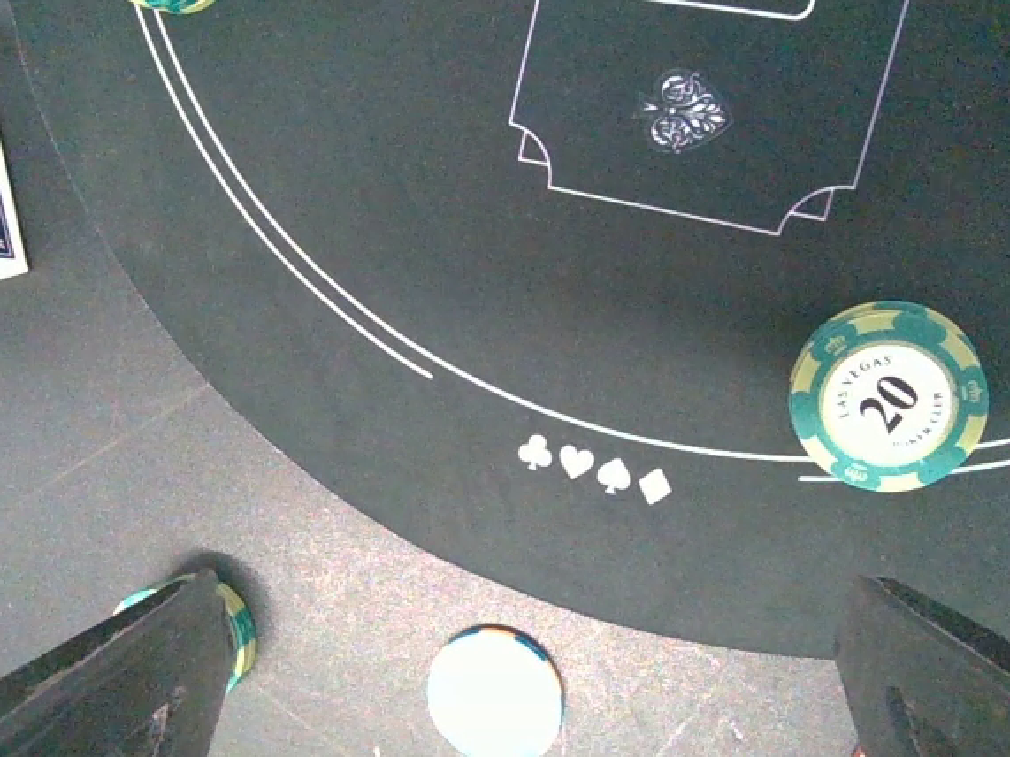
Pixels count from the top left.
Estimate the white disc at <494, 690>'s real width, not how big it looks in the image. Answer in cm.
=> 4.0 cm
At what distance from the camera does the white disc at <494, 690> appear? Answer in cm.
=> 19.5 cm
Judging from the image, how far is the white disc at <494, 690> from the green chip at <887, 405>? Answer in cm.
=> 12.8 cm
